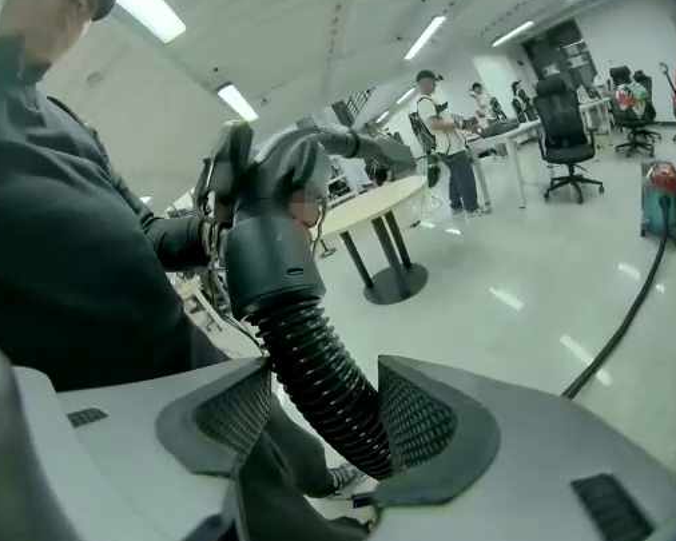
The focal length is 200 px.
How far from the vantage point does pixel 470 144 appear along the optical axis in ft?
6.13

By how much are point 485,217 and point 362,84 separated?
14.298 feet

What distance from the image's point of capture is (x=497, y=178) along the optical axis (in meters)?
2.63

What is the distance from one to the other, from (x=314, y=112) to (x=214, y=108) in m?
2.58

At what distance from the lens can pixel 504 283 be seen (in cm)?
116.0

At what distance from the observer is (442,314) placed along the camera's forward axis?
1.24 m

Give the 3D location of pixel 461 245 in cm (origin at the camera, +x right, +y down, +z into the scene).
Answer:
(116.4, -22.5, 176.0)

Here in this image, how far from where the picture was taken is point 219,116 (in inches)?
98.97

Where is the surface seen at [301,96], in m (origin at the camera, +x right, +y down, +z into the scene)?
(-0.676, -3.468, 3.207)

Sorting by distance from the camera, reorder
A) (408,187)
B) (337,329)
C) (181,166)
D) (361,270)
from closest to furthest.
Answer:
1. (408,187)
2. (337,329)
3. (361,270)
4. (181,166)

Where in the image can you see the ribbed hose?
[318,373]

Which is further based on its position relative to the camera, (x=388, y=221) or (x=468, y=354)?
(x=388, y=221)

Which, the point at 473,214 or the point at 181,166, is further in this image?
the point at 181,166

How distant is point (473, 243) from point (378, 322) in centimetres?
114.7

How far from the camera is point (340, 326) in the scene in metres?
1.62

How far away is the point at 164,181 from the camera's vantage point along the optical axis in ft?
10.70

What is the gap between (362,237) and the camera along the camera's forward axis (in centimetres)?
323.4

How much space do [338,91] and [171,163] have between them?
392.9cm
